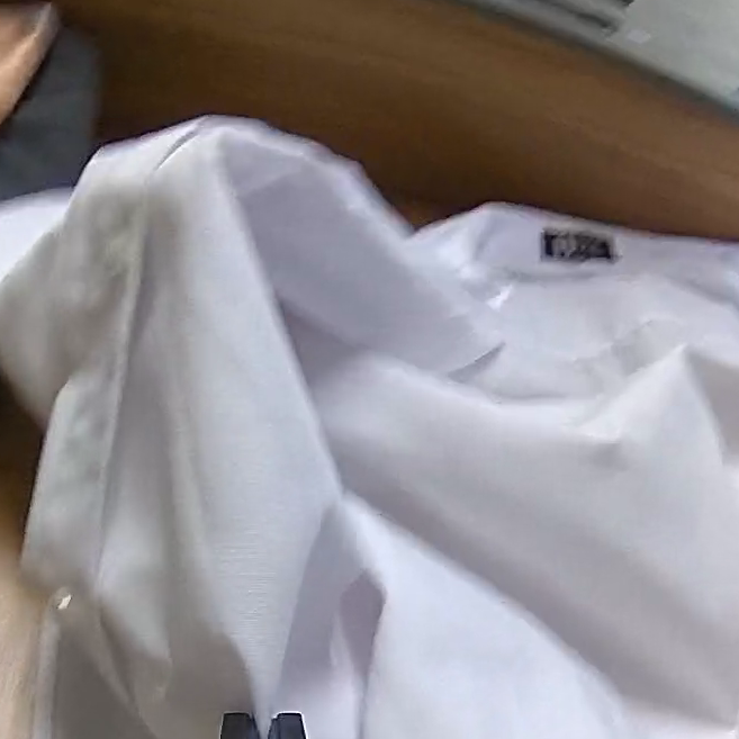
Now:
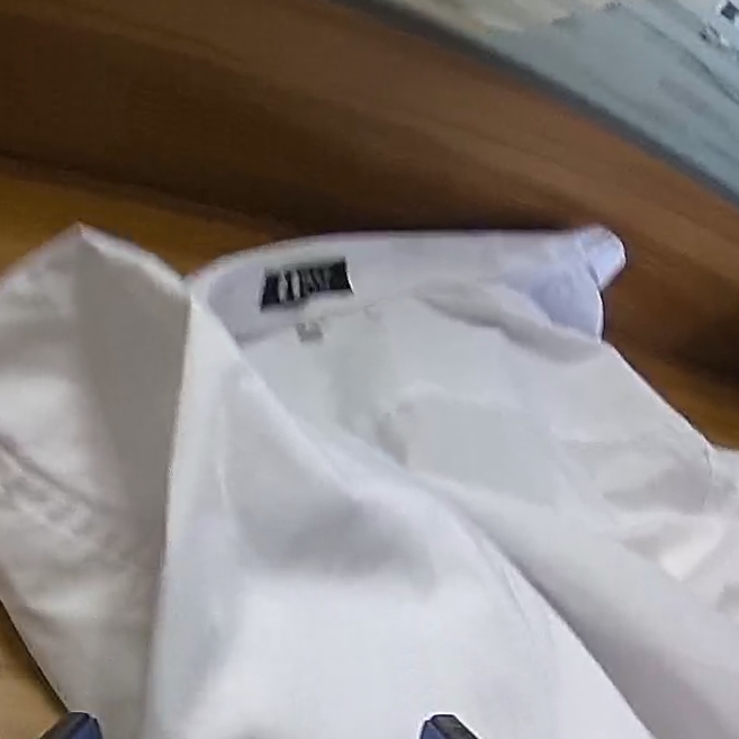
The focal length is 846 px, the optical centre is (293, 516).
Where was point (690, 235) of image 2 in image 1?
out of view
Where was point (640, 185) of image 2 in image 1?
out of view
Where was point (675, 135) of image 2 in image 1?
out of view
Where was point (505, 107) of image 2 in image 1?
[730, 144]
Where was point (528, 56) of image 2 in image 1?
out of view
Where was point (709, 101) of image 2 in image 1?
out of view
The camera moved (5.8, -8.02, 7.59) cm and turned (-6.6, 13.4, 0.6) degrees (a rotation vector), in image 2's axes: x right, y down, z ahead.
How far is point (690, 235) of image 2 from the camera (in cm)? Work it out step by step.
Match in image 1: out of view, so can't triangulate
Depth ≈ 50.3 cm
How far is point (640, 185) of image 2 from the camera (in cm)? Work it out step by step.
Match in image 1: out of view, so can't triangulate
Depth ≈ 46.0 cm
